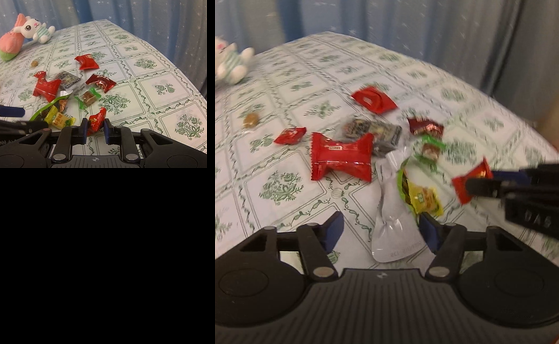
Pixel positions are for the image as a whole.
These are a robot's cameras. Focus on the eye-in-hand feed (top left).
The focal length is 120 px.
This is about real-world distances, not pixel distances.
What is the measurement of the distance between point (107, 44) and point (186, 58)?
3.021 ft

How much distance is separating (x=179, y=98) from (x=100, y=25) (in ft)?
1.68

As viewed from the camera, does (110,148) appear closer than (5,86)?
Yes

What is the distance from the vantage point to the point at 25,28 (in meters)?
0.45

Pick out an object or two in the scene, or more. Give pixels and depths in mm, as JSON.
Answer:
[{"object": "patterned tablecloth", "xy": [162, 85], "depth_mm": 225}, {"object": "pink plush", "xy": [9, 43], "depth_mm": 410}, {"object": "brown sweet", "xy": [35, 63], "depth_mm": 360}, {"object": "plush rabbit", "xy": [35, 28], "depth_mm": 476}, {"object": "small red candy", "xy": [96, 121], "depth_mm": 137}]

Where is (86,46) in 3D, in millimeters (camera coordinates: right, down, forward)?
(-56, -123, 395)

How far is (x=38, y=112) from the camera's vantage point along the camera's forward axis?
168 millimetres

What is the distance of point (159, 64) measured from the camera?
0.28m

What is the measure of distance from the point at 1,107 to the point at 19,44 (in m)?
0.47

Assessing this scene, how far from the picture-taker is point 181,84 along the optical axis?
217mm

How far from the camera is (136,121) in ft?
0.59

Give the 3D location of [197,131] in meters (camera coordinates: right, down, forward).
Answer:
(0.148, 0.070, 0.141)

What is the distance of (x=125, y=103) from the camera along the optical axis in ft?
0.68

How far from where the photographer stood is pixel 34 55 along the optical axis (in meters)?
0.44

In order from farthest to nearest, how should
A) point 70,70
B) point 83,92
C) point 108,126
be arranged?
point 70,70 > point 83,92 > point 108,126

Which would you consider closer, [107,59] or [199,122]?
[199,122]

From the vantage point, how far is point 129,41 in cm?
38.6

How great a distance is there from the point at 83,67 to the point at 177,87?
211 mm
